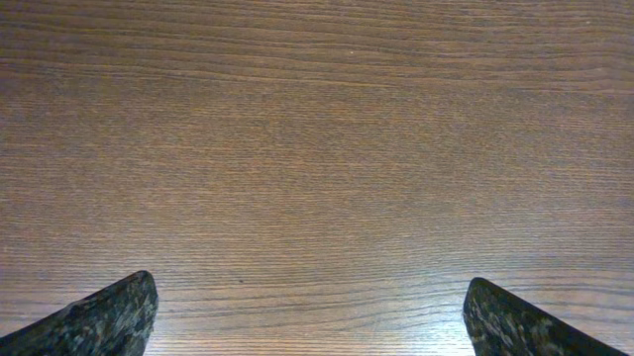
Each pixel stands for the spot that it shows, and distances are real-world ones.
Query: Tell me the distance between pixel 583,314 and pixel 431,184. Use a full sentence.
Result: In the real scene, pixel 583,314 and pixel 431,184 are separated by 15.0 centimetres, point to point.
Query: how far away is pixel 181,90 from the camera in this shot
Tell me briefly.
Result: Pixel 181,90 appears at a camera distance of 21.6 centimetres.
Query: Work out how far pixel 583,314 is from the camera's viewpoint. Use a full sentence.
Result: Relative to the camera, pixel 583,314 sits at a depth of 23.2 centimetres.
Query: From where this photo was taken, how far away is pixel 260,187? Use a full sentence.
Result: Seen from the camera, pixel 260,187 lies at a depth of 22.0 centimetres.
